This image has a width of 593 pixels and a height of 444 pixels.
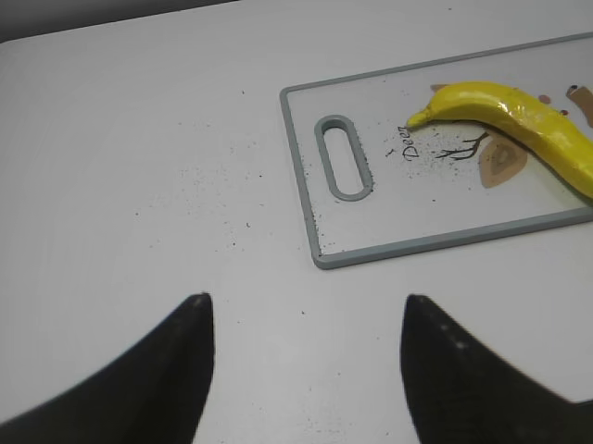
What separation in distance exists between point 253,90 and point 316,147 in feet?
0.391

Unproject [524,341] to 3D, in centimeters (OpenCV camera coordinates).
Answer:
(15.8, 9.4, 32.2)

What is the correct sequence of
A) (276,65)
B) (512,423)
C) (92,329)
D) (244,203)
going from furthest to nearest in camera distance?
(276,65) → (244,203) → (92,329) → (512,423)

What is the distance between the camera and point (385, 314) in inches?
13.48

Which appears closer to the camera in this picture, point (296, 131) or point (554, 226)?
point (554, 226)

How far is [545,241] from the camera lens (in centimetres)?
36.7

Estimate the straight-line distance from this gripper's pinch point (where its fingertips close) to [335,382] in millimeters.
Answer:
217

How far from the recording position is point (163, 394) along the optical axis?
99 millimetres

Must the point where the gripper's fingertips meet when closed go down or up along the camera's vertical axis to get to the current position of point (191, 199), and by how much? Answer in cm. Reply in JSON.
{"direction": "up", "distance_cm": 4.1}

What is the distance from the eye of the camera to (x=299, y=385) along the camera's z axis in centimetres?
31.8

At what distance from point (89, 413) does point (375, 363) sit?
27.9 centimetres

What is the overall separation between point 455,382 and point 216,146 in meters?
0.394

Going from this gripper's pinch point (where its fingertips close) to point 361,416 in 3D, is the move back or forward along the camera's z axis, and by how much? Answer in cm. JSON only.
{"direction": "forward", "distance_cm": 18.3}

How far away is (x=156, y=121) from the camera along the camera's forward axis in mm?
490

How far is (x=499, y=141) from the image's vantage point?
423mm

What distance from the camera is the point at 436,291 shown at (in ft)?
1.146

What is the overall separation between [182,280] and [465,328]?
12.16 inches

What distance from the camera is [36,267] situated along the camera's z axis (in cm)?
39.4

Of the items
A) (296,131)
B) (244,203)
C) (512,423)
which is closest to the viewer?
(512,423)

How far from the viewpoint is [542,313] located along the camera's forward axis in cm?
33.3

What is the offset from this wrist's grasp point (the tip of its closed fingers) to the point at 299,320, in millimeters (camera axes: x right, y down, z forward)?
(-2, 53, 225)

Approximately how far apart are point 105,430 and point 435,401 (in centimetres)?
7.5

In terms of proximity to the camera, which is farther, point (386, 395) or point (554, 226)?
point (554, 226)

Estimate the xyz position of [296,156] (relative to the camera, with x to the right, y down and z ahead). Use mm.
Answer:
(-3, -50, 438)

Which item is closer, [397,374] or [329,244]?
[397,374]

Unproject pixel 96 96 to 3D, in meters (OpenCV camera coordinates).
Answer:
(-0.232, -0.128, 0.523)

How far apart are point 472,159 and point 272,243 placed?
195 millimetres
